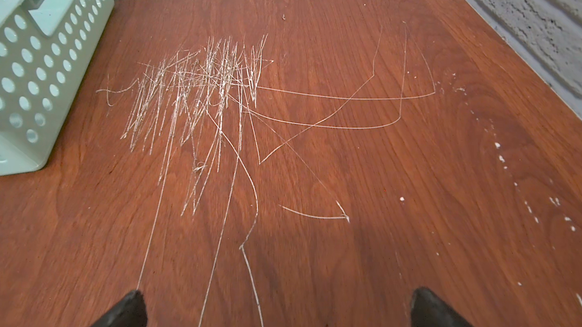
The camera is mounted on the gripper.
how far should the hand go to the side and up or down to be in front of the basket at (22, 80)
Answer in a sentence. Getting the TCP in line with the basket takes 185 millimeters to the left and 44 millimeters up.
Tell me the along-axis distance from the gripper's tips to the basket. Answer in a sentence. The basket lies ahead of the gripper tips, along the gripper axis, by 128 millimeters.
